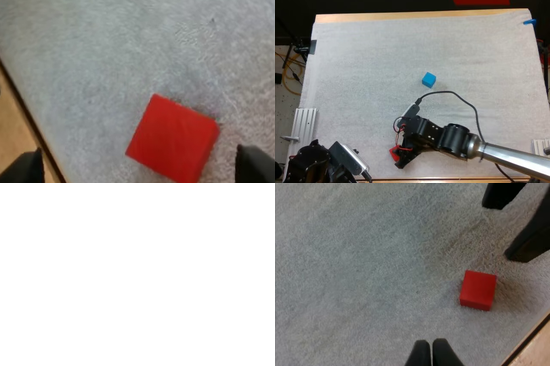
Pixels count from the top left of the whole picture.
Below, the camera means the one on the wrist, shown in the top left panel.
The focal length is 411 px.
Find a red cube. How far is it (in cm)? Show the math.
Location: (171, 139)
Edge pixels: (138, 124), (208, 157)
Apparent size = √((208 - 138)² + (157 - 124)²) = 77 px
True size ≈ 4.2 cm
Depth = focal length × true size / apparent size = 411 × 4.2 / 77 = 22.4 cm
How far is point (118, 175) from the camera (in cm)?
26.9
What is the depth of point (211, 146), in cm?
23.0
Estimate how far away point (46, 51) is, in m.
0.307
